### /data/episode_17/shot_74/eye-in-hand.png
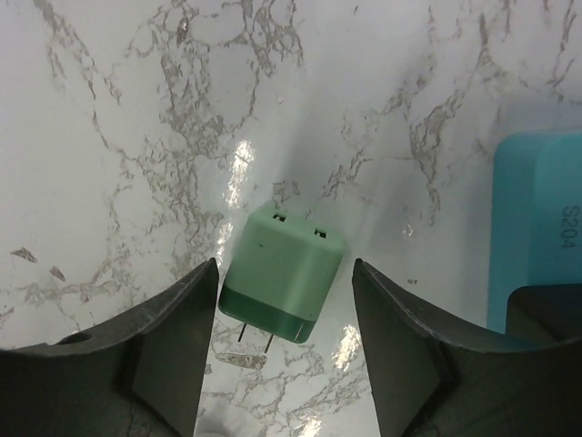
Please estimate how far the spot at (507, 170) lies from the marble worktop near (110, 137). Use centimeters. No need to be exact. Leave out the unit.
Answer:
17
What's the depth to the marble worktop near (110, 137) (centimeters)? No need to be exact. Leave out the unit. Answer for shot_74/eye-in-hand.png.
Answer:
16
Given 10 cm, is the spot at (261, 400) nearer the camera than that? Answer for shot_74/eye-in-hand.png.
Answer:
Nope.
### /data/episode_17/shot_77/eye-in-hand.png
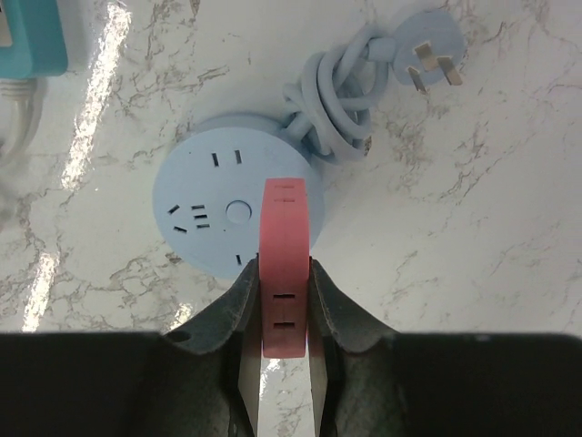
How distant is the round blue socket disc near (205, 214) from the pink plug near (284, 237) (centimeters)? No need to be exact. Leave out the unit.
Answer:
10
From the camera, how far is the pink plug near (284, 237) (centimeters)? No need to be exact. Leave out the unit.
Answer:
12
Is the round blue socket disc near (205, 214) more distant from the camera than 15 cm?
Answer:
Yep.
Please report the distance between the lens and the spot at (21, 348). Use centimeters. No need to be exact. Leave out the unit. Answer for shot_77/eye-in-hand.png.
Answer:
3
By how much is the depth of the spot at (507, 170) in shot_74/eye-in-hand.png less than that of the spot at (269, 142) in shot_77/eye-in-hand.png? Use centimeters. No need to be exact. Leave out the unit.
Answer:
6
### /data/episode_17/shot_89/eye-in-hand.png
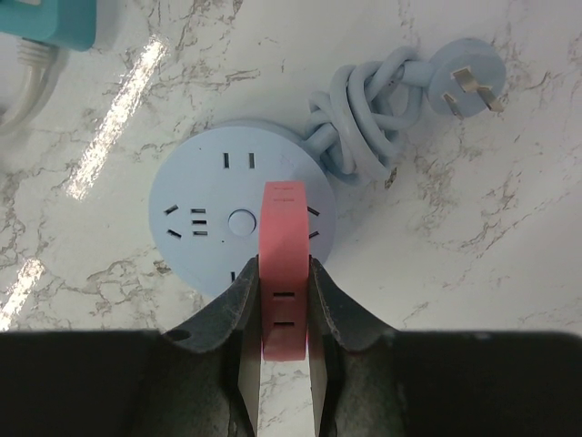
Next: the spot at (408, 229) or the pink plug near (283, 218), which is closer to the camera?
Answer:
pink plug near (283, 218)
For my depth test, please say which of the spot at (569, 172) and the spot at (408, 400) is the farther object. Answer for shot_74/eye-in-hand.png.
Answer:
spot at (569, 172)
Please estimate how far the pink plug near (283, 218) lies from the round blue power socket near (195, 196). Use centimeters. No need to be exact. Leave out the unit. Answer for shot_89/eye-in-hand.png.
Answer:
8
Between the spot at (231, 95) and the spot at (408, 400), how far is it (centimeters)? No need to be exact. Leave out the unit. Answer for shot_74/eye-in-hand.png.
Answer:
13
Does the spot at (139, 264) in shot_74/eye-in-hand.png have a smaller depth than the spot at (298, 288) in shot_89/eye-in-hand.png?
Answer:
Nope.
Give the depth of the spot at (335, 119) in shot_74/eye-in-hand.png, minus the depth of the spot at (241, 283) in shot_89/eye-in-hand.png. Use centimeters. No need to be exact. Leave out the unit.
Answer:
3
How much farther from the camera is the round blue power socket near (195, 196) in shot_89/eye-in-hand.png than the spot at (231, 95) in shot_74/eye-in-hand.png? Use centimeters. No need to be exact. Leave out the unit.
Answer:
3
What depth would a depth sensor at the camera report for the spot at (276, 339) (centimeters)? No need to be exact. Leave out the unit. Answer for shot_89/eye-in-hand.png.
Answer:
13
